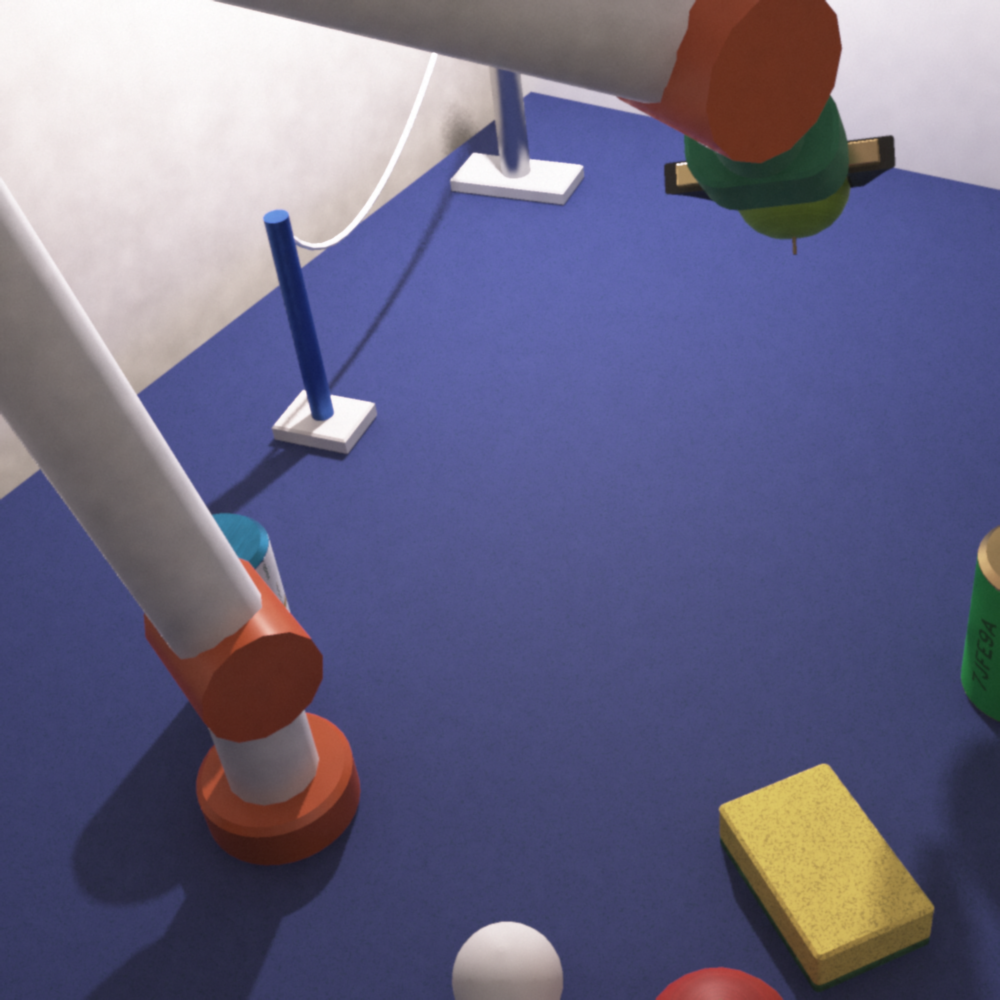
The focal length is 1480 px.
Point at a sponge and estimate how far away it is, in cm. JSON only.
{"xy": [824, 877], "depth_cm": 77.6}
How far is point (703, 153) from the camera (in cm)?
75.3
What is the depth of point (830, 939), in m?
0.749
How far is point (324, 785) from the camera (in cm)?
85.7
